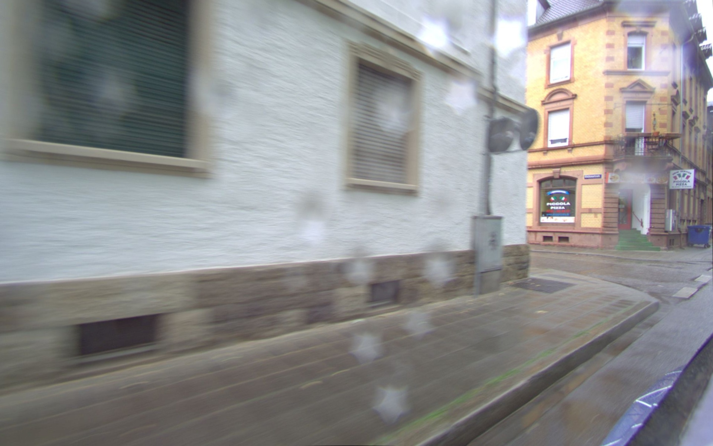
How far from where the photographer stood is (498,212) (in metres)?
7.77

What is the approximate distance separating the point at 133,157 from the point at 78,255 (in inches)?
35.3

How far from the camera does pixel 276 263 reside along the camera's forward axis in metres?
4.04

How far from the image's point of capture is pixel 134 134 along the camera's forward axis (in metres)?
3.21

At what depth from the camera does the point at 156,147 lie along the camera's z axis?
3.35 meters

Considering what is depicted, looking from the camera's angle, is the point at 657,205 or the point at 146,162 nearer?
the point at 146,162

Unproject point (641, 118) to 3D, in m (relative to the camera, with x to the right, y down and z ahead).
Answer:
(14.09, -4.68, 17.94)

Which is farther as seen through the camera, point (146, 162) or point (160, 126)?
point (160, 126)

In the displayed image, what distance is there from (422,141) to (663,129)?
1868 centimetres

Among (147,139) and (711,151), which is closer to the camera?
(147,139)

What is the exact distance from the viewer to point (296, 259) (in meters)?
4.22

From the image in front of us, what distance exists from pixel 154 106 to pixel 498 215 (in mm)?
5859

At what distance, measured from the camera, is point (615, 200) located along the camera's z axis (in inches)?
703

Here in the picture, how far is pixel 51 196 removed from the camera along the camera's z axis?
281 centimetres

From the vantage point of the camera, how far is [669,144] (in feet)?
57.2

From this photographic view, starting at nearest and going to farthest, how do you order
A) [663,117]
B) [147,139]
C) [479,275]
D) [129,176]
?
[129,176]
[147,139]
[479,275]
[663,117]

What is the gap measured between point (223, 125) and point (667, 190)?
853 inches

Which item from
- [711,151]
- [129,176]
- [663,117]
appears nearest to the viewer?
[129,176]

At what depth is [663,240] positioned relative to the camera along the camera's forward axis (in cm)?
1770

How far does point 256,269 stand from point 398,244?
221 centimetres

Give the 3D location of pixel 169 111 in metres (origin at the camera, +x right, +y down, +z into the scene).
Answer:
(-1.69, -0.95, 3.40)

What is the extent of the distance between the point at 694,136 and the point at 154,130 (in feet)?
104

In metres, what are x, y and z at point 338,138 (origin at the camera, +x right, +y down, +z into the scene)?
(-0.16, -0.96, 4.59)
